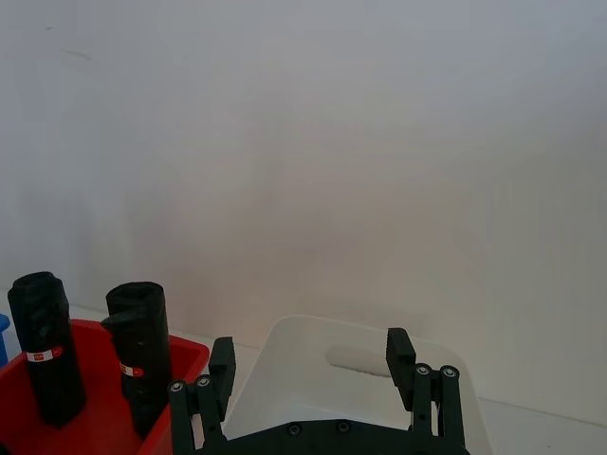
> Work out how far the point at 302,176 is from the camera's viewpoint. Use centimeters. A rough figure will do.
~41 cm
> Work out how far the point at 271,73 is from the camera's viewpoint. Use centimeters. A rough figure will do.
~38 cm
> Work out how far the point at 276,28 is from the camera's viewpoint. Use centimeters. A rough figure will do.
~36 cm
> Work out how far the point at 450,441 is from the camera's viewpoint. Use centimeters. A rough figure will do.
~11 cm
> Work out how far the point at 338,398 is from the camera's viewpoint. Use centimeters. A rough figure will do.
~42 cm
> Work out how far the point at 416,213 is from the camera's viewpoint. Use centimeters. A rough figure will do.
~40 cm
